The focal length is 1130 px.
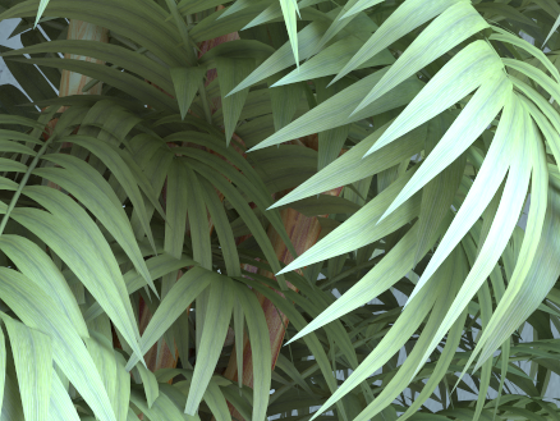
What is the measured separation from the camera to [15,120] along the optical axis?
1.69ft

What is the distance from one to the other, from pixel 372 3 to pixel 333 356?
0.63ft

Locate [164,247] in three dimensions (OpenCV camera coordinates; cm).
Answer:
(-5, 2, 48)

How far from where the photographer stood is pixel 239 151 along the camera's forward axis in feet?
1.89

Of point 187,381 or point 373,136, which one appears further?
point 187,381

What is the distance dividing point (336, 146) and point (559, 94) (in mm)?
85

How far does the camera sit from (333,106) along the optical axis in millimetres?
416

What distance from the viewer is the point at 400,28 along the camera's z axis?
39 centimetres

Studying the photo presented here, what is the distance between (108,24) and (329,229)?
165 mm

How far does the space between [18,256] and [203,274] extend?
3.7 inches

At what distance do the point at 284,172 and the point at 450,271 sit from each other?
0.61 ft

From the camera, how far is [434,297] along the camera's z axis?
1.36 ft

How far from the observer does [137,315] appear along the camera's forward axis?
0.50 m

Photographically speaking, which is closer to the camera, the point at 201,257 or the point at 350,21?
the point at 350,21

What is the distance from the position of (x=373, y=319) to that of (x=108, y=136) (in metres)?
0.21

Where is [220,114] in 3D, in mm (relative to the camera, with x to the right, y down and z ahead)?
(-29, -47, 562)

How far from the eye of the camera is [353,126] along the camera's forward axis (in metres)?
0.52

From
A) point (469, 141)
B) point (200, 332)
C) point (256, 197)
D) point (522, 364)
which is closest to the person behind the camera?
point (469, 141)

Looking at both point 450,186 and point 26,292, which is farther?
point 450,186

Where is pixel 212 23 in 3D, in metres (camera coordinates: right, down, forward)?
(-0.03, -0.08, 0.50)

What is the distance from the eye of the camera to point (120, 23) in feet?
1.75

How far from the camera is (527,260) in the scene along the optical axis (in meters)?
0.37

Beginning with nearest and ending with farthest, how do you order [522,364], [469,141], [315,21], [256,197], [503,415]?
[469,141] → [315,21] → [256,197] → [503,415] → [522,364]
